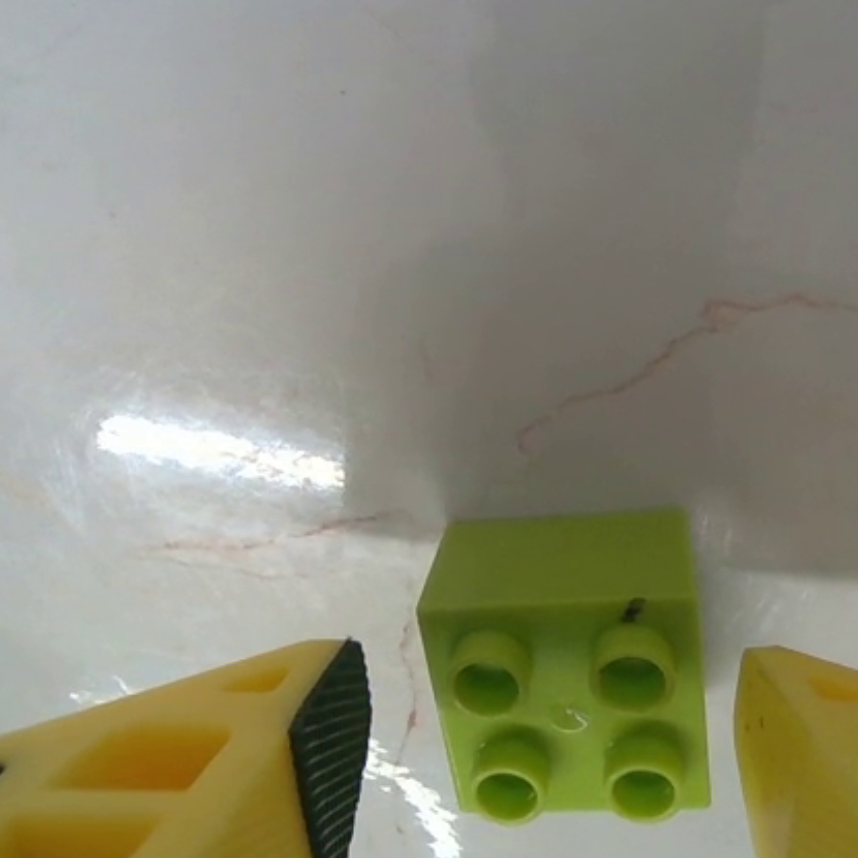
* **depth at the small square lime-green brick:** 9.1 cm
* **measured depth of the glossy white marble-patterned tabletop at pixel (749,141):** 8.8 cm
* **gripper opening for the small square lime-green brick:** 3.1 cm
